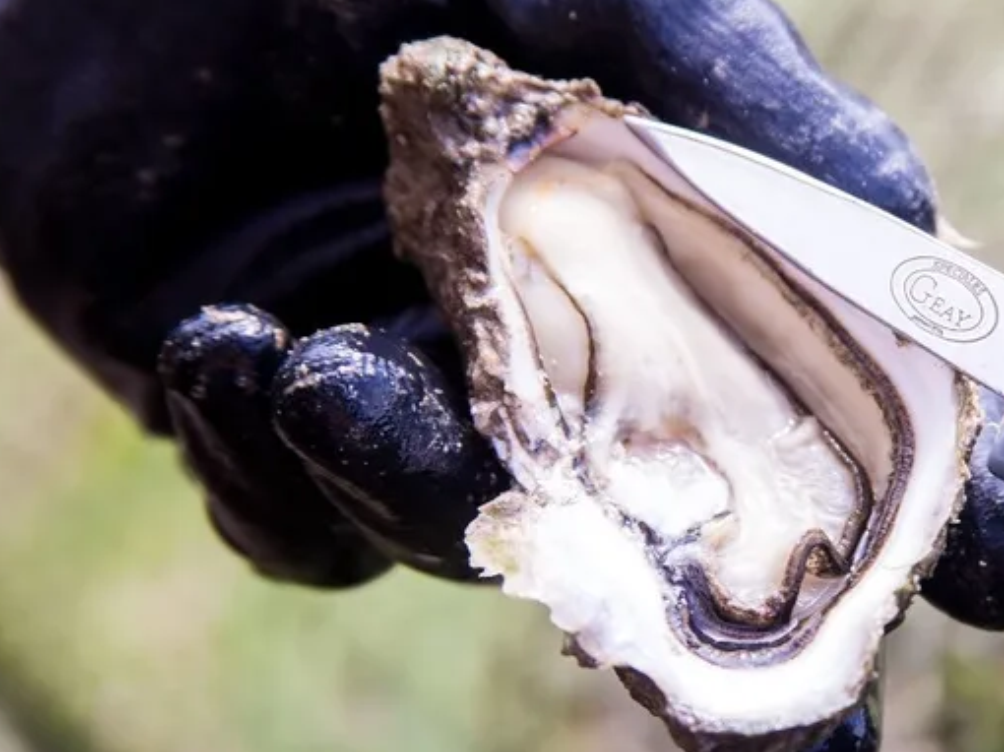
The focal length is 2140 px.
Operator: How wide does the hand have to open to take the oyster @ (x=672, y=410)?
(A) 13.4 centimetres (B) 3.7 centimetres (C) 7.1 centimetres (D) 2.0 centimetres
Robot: (C) 7.1 centimetres
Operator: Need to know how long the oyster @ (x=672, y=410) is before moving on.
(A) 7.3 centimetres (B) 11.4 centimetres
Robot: (B) 11.4 centimetres
